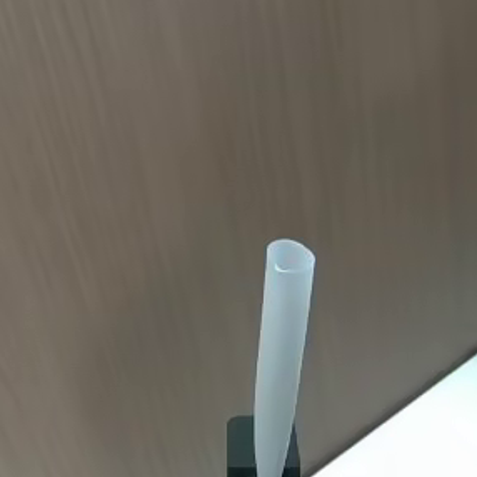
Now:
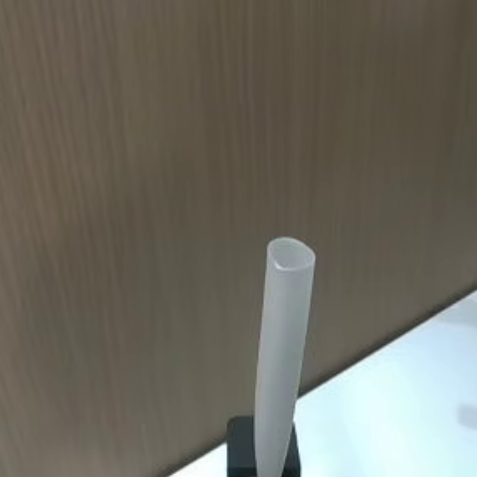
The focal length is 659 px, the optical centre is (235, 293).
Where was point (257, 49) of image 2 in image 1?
[261, 131]
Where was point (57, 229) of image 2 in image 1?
[100, 307]
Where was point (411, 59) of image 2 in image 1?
[406, 120]
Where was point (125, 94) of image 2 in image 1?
[148, 185]
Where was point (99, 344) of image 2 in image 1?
[147, 408]
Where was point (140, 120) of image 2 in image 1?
[164, 206]
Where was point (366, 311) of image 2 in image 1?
[400, 356]
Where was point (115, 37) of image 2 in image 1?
[134, 139]
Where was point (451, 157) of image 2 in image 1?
[462, 203]
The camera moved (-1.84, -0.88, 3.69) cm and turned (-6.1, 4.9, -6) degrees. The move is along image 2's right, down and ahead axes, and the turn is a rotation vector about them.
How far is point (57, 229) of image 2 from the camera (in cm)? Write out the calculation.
Same point in image 1: (100, 307)
Lens distortion: small
Without the rotation = (100, 307) rotated by (6.1, -4.9, 6) degrees = (42, 219)
Shift in x = 42 - 57 = -15 px
Pixels from centre = 42 - 235 = -193 px
Depth = (focal length × move right - pixels from centre × move ahead) / shift = (659 × (-1.84) - (-193) × 3.69) / (-15) = (-1212.56 - (-712.17)) / (-15) = -500.39 / (-15) = 33.4 cm
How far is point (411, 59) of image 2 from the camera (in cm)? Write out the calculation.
Same point in image 1: (406, 120)
Lens distortion: small
Without the rotation = (406, 120) rotated by (6.1, -4.9, 6) degrees = (373, 63)
Shift in x = 373 - 411 = -38 px
Pixels from centre = 373 - 235 = 138 px
Depth = (focal length × move right - pixels from centre × move ahead) / shift = (659 × (-1.84) - 138 × 3.69) / (-38) = (-1212.56 - 509.22) / (-38) = -1721.78 / (-38) = 45.3 cm
